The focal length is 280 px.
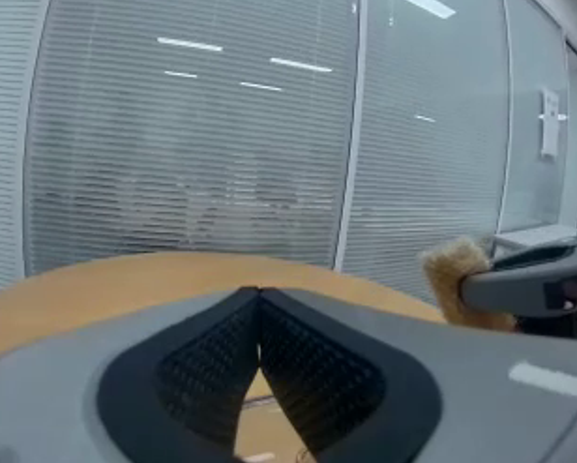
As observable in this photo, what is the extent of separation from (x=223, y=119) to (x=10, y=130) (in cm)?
69.9

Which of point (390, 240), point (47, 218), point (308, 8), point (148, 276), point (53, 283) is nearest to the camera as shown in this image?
point (53, 283)

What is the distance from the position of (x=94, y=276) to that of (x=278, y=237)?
595mm

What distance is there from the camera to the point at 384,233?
117.9cm

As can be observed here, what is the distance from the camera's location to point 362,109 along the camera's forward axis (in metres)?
0.980

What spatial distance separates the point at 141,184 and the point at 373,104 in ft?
2.905

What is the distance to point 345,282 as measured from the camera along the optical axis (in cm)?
82.2

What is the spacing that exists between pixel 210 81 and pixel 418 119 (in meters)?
0.871

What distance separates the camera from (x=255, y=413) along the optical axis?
35.9cm

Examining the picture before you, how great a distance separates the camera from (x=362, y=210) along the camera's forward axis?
1.104 meters

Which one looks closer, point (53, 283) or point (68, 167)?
point (53, 283)

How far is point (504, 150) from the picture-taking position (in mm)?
1404

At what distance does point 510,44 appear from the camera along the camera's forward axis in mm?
1252

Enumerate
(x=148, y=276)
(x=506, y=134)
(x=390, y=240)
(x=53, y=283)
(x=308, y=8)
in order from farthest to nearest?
(x=506, y=134) > (x=390, y=240) > (x=308, y=8) > (x=148, y=276) > (x=53, y=283)

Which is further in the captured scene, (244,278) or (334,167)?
(334,167)

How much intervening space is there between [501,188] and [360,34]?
122.8 centimetres

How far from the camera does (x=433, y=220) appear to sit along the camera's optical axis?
1.279 meters

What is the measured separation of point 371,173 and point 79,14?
118.3 cm

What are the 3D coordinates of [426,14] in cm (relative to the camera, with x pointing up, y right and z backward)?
(93.3, 66.7, -97.7)

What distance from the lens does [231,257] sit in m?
0.885

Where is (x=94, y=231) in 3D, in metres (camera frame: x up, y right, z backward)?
(-0.030, -0.608, -0.792)

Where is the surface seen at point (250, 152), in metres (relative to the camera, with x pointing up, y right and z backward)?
(0.253, -0.124, -0.887)

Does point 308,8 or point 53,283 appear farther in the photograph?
point 308,8
